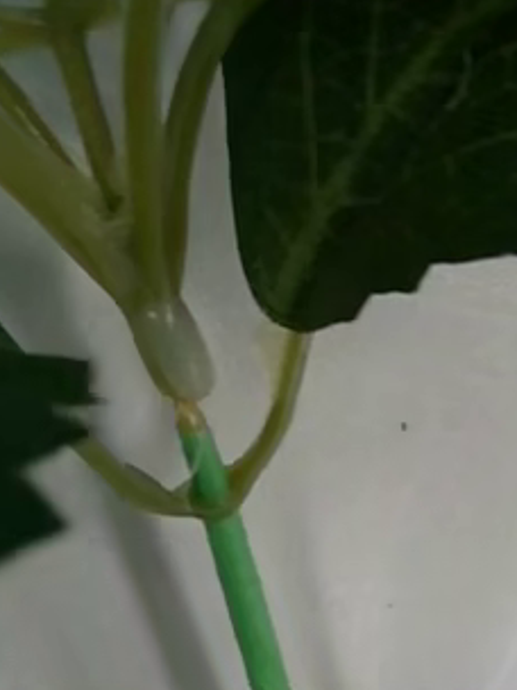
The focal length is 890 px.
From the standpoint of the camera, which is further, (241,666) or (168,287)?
(241,666)

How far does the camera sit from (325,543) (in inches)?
3.88

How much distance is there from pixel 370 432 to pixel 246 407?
0.014m

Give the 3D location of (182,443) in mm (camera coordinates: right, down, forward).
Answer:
(-7, 10, 86)

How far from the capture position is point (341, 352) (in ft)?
0.311

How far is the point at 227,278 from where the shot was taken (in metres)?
0.091

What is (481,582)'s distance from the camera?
0.339 ft

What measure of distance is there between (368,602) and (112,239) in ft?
0.176

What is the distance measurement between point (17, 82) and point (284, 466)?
0.046 meters

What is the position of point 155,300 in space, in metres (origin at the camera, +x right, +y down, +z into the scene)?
(-0.009, -0.004, 0.075)

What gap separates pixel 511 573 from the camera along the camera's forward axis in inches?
4.08

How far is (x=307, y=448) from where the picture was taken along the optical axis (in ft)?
0.315

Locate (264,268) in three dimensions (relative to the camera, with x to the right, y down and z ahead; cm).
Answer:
(0.0, -0.6, 7.3)

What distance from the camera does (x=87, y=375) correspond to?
0.288 ft

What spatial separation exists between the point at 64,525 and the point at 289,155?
0.146 ft

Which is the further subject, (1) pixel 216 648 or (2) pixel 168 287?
(1) pixel 216 648

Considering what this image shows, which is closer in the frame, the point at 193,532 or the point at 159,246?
the point at 159,246

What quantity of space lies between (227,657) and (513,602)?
35 millimetres

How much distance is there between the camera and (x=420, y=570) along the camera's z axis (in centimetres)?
10.1

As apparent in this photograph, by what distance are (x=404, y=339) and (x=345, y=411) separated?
0.010m

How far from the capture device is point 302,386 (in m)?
0.095
